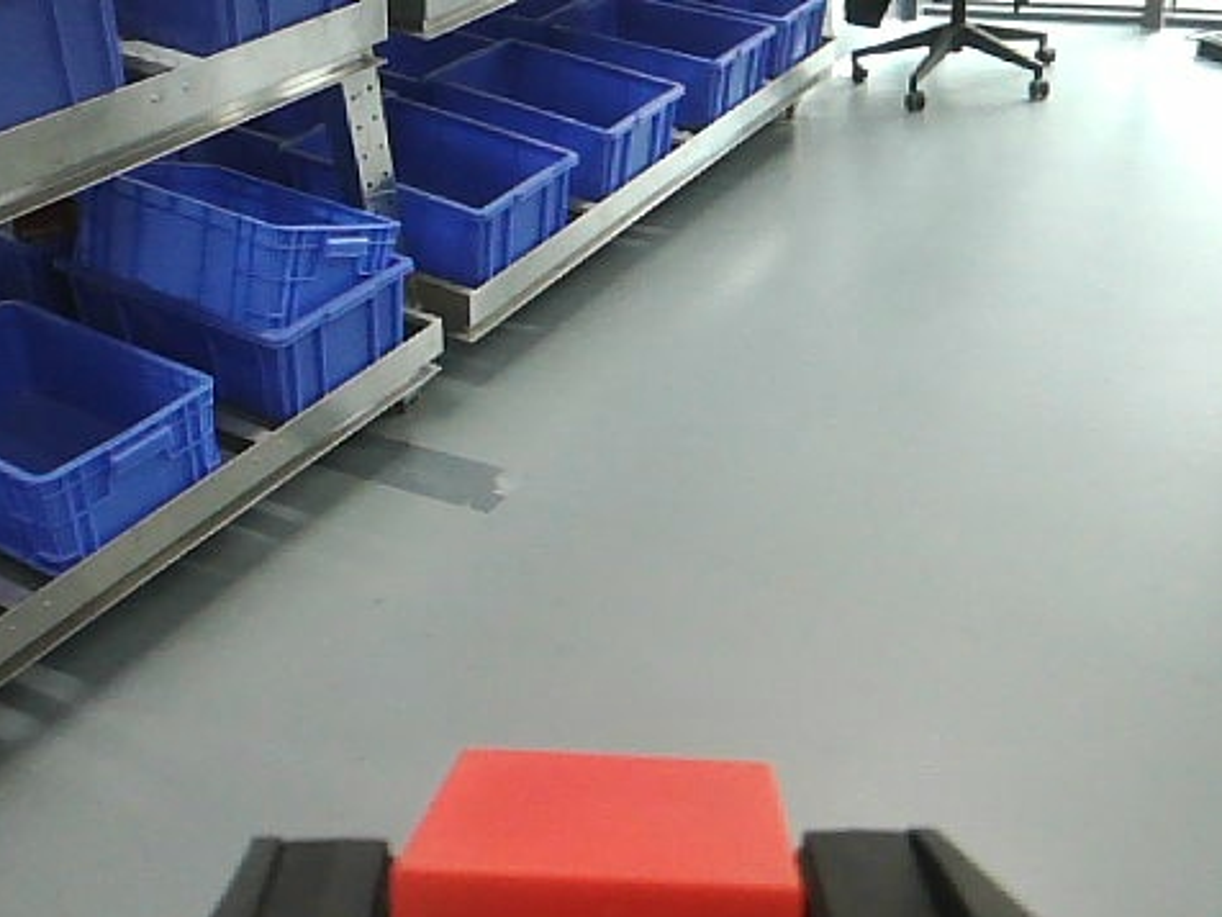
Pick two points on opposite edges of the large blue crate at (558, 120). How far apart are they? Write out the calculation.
Real span ≈ 54.6 cm
Opposite edges: (429, 84), (668, 151)
Span in the image = √((668 − 429)² + (151 − 84)²) = 248 px
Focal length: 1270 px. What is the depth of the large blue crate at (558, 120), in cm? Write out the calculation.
Distance from the camera = focal length × real span ÷ span in the image = 1270 × 54.6 ÷ 248 = 279.6 cm
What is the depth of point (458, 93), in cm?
271.3
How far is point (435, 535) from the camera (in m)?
2.083
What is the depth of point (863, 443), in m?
2.217
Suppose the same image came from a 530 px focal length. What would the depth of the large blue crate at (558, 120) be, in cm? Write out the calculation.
Distance from the camera = focal length × real span ÷ span in the image = 530 × 54.6 ÷ 248 = 116.7 cm
